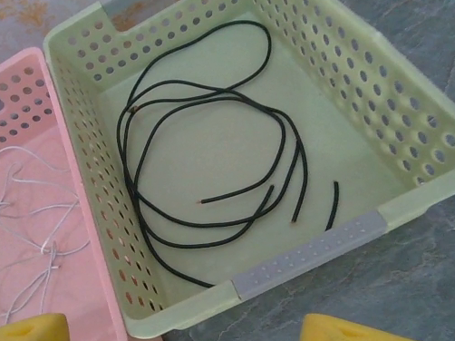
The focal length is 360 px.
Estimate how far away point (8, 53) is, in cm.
37.5
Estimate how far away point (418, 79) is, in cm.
19.5
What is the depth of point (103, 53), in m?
0.356
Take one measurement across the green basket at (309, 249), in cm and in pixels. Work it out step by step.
True size ≈ 21.1 cm
Edge pixels: (84, 187), (410, 64)
Apparent size = √((410 - 84)² + (187 - 64)²) = 348 px
